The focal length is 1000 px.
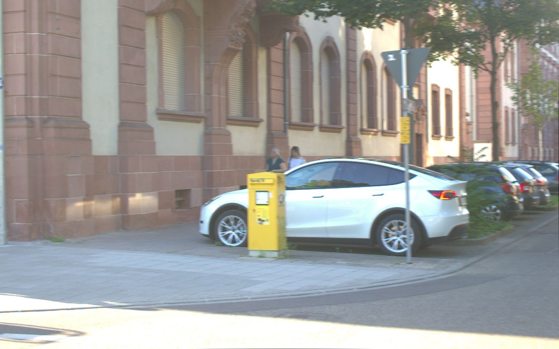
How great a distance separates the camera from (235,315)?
32.9ft

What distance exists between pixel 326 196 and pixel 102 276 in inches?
195

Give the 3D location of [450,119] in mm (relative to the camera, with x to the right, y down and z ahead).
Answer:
(8140, -2394, 46879)

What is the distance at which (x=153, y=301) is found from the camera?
36.2 ft

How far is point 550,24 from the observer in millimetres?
33243

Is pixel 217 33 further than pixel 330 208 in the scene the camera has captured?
Yes

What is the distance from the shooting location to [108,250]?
1569cm

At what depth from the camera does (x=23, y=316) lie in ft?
32.8

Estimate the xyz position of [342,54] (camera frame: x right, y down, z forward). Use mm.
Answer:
(2119, -3772, 32389)

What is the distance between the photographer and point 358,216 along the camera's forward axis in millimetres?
16469

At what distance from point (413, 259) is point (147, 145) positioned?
673 cm

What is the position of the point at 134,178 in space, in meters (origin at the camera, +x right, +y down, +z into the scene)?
(-2.81, 0.14, 19.56)

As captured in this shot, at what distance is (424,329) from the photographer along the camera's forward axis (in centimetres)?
901

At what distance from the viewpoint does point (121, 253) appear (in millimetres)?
15361

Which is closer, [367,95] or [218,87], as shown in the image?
[218,87]

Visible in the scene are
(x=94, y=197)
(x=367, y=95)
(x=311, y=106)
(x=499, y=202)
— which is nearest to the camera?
(x=94, y=197)

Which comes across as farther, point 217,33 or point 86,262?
point 217,33

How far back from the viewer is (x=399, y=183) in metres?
16.4

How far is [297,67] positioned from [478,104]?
3545 centimetres

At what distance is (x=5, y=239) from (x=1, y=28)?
3603 mm

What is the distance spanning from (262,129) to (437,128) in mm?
19866

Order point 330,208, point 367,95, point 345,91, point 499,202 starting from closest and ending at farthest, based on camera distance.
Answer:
point 330,208, point 499,202, point 345,91, point 367,95

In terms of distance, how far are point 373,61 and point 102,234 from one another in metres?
20.0
